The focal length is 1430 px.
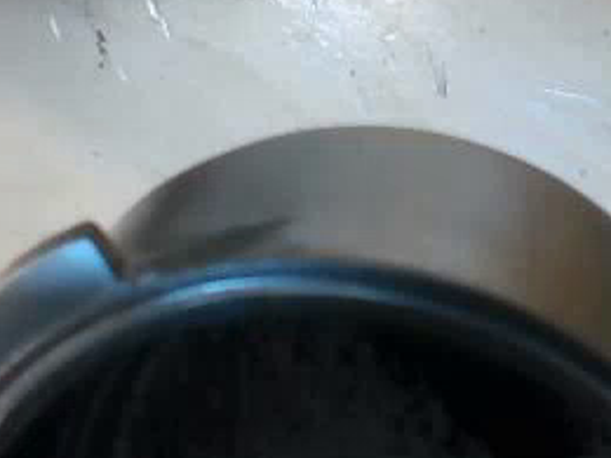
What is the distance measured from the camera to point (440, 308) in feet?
0.297

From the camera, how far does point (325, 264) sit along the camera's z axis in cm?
9.1

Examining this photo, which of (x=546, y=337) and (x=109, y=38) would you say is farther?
(x=109, y=38)

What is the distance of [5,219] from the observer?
30.9 cm

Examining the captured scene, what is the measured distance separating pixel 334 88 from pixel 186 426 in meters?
0.159

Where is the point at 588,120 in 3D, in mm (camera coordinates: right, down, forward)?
(51, -19, 257)

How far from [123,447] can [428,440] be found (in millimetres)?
25

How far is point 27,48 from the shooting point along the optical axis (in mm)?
291

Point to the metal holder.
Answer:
(372, 212)

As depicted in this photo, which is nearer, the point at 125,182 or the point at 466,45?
the point at 466,45

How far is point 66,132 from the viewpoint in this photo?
0.970ft

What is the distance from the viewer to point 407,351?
0.114 metres

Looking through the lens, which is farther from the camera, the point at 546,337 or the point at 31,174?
the point at 31,174

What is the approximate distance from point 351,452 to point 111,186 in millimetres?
186

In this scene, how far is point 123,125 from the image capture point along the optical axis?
29.0 centimetres

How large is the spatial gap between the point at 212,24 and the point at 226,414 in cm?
16.6

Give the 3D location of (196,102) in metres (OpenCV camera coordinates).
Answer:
(-0.022, -0.025, 0.283)

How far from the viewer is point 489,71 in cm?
26.0
